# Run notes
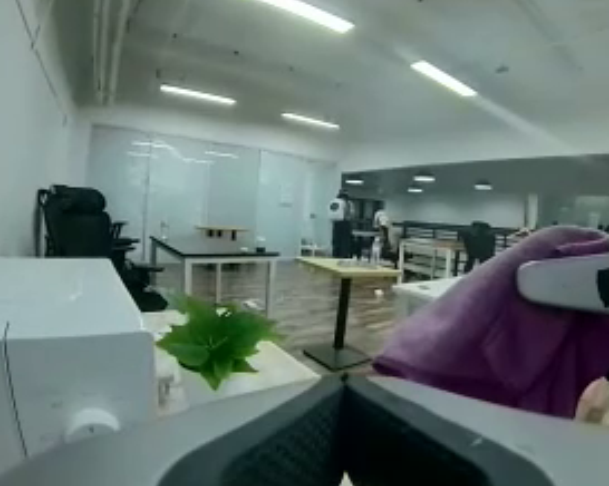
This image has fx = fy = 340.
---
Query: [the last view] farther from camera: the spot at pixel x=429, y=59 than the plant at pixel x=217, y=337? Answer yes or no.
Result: Yes
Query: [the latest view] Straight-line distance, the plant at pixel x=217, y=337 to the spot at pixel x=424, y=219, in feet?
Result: Around 18.1 ft
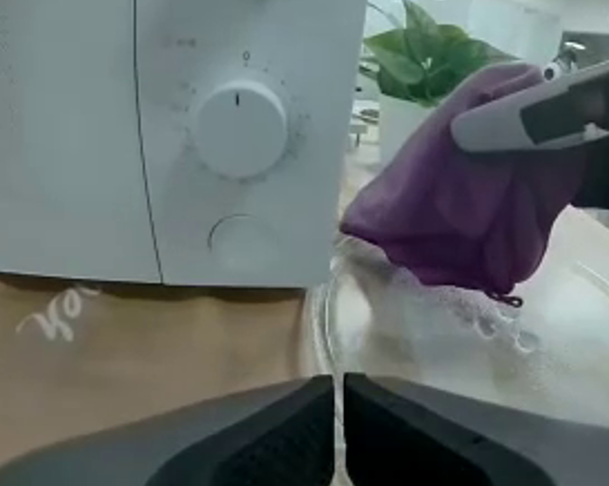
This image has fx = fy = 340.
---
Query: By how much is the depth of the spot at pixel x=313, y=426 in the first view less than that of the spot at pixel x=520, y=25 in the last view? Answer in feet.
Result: 12.5 ft
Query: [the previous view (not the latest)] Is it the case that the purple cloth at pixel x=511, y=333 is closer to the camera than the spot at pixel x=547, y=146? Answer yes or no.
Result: Yes
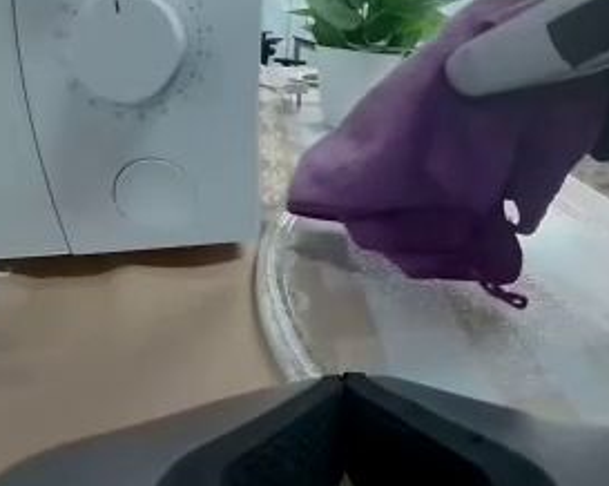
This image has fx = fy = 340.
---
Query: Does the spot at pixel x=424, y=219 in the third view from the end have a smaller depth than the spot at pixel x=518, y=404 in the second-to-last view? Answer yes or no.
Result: No
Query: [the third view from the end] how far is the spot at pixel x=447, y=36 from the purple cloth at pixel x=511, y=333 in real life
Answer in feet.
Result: Around 15.0 ft
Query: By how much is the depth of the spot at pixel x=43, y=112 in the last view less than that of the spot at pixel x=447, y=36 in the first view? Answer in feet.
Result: 11.2 ft
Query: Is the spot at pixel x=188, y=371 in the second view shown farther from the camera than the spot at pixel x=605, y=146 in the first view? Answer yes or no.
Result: No
